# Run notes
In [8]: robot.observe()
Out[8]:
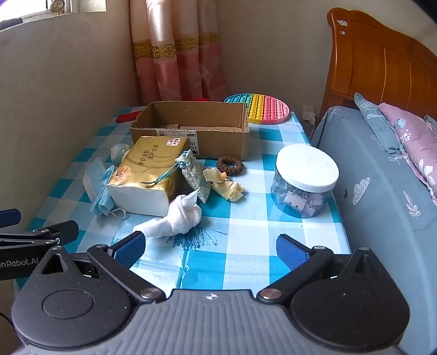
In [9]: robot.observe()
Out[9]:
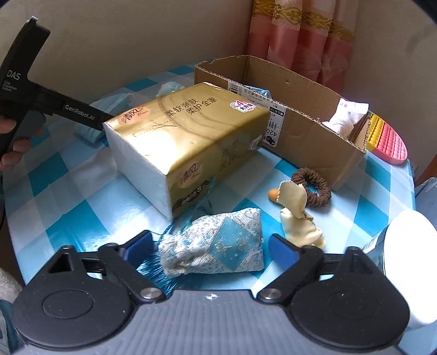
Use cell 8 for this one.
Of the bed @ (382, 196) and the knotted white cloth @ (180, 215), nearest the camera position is the knotted white cloth.
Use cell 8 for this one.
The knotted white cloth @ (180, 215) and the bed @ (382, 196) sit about 26 in from each other.
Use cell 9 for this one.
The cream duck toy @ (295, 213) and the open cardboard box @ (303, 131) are 4 in apart.
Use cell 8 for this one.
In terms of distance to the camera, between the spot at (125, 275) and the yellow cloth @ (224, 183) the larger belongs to the yellow cloth @ (224, 183).
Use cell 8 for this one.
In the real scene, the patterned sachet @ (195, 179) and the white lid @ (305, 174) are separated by 6 in, point to point.
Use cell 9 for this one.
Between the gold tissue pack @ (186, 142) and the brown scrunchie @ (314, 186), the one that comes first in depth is the gold tissue pack.
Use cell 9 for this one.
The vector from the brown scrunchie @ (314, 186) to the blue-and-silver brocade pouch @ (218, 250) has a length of 6 in.
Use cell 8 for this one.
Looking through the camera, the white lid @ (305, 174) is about 10 in away.
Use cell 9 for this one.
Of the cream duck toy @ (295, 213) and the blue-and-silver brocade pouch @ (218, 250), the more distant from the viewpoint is the cream duck toy.
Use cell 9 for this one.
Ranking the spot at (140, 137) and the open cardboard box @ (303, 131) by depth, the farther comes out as the open cardboard box @ (303, 131).
